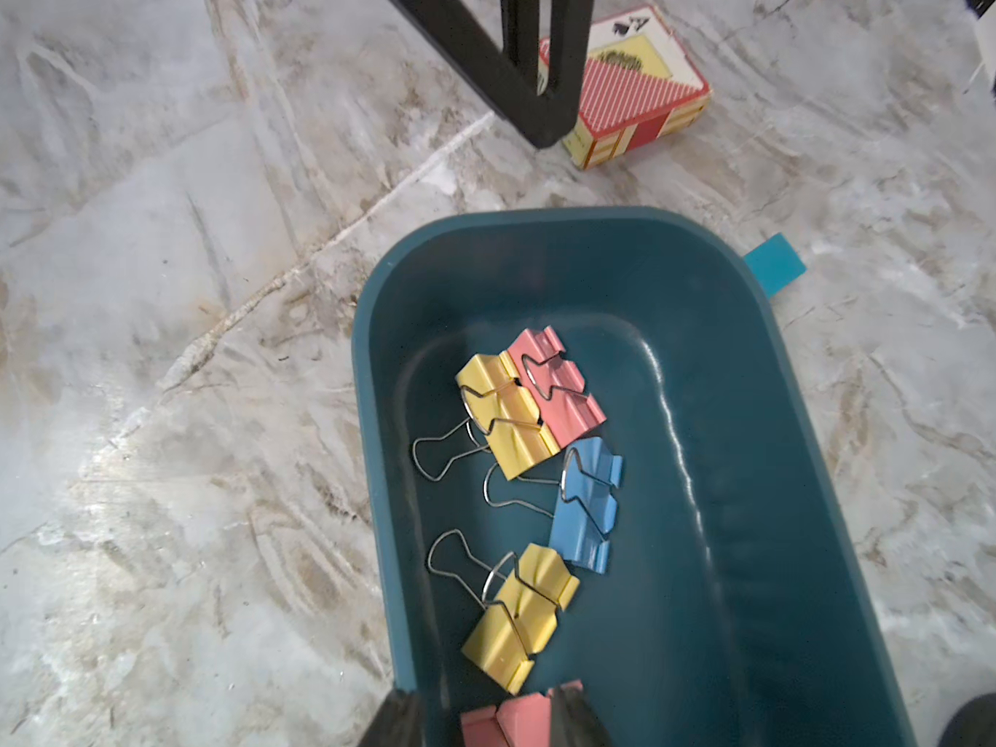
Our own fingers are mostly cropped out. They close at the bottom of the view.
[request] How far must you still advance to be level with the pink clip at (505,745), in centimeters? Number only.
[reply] 5.3
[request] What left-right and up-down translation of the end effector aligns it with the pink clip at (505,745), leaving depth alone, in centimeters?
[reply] 0.6 right, then 9.1 down
